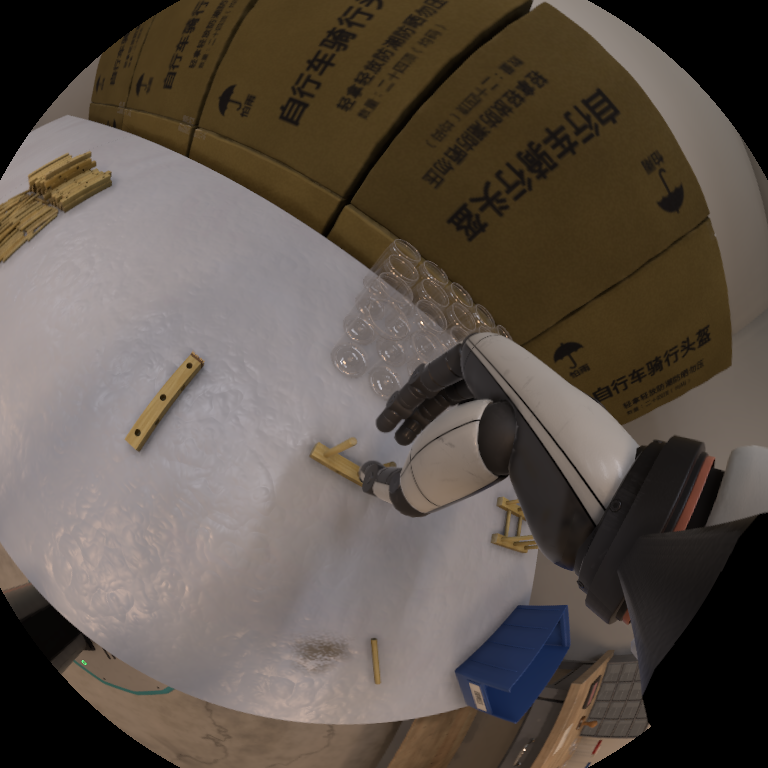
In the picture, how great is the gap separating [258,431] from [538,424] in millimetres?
306

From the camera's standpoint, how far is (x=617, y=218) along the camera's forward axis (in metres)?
0.31

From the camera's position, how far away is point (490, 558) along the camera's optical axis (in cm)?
40.8

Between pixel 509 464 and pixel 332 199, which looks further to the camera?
pixel 332 199

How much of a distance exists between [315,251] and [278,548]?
0.53 metres

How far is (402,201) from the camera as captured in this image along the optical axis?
46.6cm

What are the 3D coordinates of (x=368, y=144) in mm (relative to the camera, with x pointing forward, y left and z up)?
(383, 32, 498)

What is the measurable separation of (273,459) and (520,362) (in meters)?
0.29

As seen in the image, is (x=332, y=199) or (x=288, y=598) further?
(x=332, y=199)

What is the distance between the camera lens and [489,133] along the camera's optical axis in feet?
0.98

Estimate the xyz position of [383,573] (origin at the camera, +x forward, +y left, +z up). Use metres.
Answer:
(0.298, 0.001, -0.263)

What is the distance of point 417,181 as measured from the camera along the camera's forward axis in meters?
0.42

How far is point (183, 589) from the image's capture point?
0.16m

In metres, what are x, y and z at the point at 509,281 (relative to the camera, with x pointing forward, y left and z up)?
(0.524, -0.289, 0.236)

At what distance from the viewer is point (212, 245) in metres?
0.36

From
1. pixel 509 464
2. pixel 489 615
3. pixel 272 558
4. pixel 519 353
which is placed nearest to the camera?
pixel 509 464

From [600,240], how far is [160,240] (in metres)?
0.86

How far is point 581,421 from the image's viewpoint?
2.68 inches

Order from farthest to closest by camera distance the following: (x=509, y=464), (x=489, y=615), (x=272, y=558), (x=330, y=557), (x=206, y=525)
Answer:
1. (x=489, y=615)
2. (x=330, y=557)
3. (x=272, y=558)
4. (x=206, y=525)
5. (x=509, y=464)

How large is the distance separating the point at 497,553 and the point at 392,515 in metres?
0.28

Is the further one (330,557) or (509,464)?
(330,557)

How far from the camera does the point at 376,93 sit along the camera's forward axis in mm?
285

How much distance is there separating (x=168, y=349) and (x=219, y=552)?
0.851ft
